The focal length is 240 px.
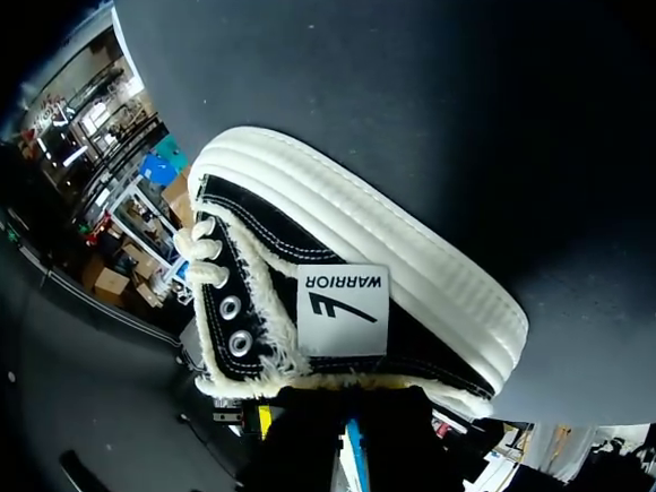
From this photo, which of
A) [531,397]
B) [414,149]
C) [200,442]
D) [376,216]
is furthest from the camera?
[200,442]

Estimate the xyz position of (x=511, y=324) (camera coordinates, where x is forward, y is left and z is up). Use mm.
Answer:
(75, -78, -31)

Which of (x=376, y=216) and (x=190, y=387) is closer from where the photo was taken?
(x=376, y=216)

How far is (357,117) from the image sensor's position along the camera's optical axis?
78 mm

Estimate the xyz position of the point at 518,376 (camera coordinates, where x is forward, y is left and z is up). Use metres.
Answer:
(0.113, -0.141, -0.093)

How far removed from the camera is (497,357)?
7.3 centimetres

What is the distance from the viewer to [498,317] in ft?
0.250

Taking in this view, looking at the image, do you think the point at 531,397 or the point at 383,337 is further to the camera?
the point at 531,397

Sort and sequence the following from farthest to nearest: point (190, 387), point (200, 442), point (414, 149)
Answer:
point (190, 387)
point (200, 442)
point (414, 149)

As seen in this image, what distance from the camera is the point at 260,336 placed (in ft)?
0.291

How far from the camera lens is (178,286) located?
276.6 cm

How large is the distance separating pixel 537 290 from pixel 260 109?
0.157m

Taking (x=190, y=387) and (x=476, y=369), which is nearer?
(x=476, y=369)

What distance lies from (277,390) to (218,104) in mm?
178

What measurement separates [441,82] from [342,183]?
6.3cm

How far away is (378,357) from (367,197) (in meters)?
0.066

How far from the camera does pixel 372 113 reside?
7.2 centimetres

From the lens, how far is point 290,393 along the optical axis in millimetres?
74

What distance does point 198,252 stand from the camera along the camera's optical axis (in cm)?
11.8

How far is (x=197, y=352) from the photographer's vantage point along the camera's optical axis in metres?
3.198

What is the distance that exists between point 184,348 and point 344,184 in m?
4.301

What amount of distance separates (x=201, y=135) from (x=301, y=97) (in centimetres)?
18.4

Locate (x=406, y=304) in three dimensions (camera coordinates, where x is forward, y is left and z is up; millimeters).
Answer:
(83, -29, -22)
